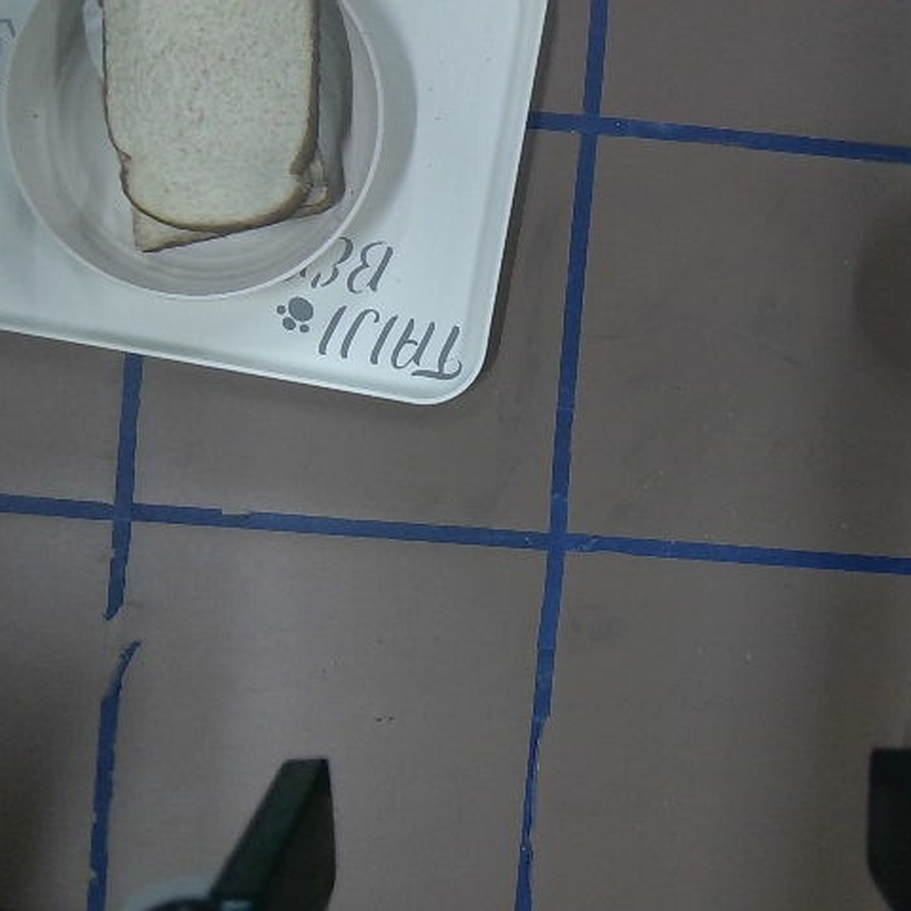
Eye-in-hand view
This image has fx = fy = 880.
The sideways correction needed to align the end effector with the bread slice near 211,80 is 17.4cm left.
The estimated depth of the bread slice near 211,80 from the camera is 44.5cm.
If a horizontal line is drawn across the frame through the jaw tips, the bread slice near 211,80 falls above it.
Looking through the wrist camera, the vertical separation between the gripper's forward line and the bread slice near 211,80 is 21.4cm up.
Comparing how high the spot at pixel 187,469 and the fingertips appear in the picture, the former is higher.
